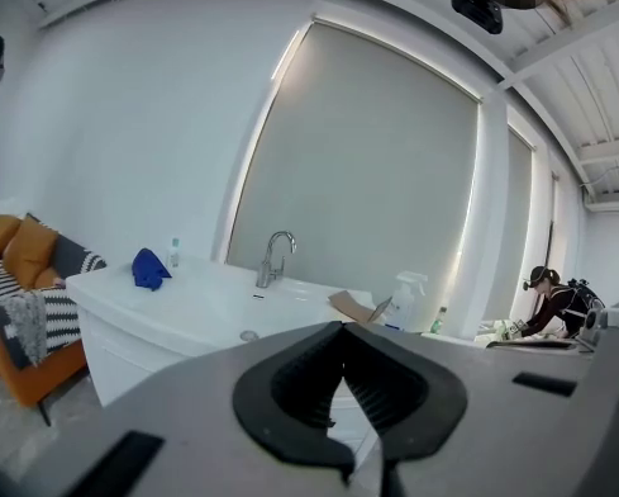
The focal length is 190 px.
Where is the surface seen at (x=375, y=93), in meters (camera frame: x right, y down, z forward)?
(0.399, -1.015, 0.964)

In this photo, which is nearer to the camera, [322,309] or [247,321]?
[247,321]

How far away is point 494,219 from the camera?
0.996 metres

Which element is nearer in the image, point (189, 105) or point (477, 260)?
point (189, 105)

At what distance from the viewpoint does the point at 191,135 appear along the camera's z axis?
77.2cm

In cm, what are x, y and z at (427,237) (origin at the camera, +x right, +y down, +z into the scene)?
(78.8, -6.3, 113.2)

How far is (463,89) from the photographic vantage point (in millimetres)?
982

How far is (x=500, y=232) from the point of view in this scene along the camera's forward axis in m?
1.017

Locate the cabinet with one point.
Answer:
[148,327]

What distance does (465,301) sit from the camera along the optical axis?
109.4 cm

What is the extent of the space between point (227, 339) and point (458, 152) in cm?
174.5

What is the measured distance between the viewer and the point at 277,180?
1.001m

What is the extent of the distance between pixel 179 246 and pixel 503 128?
2.361m

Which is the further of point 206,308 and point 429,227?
point 429,227

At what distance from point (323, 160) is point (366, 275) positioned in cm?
72.4

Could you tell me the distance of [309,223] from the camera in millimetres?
1042

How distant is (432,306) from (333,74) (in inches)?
69.26

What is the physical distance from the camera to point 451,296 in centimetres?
121.4
